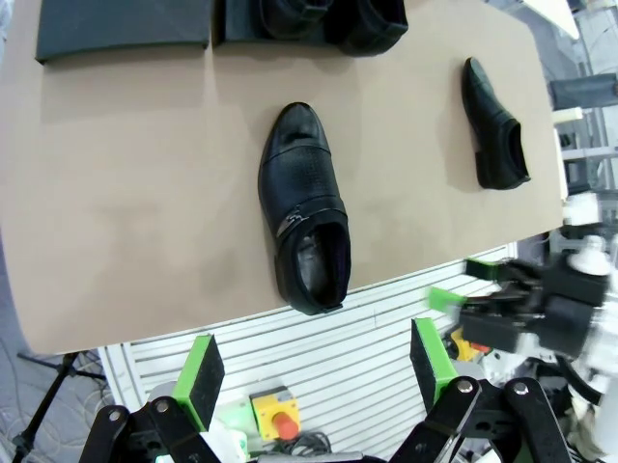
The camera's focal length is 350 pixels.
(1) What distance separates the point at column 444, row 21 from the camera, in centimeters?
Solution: The depth is 59.1 centimeters.
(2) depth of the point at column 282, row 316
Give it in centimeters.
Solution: It's 62.5 centimeters away.
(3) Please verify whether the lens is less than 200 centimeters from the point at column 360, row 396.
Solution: Yes
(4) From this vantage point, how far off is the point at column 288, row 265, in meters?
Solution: Looks like 0.401 meters.
